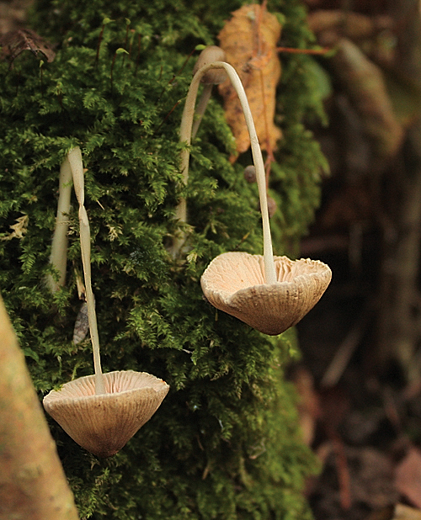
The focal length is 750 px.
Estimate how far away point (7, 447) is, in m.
0.124
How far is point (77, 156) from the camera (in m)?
0.171
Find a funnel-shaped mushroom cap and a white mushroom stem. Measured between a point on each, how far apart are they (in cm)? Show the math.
Funnel-shaped mushroom cap: pixel (259, 296), depth ~ 14.6 cm
White mushroom stem: pixel (86, 261), depth ~ 15.8 cm
Offset in the image plane ~ 3.7 cm
Depth offset = 15.8 - 14.6 = 1.2 cm
Straight-line distance = sqrt(offset in the image plane**2 + depth offset**2) = sqrt(3.7**2 + 1.2**2) = 3.9 cm
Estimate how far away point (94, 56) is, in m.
0.193
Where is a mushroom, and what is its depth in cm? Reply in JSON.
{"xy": [101, 392], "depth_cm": 15.6}
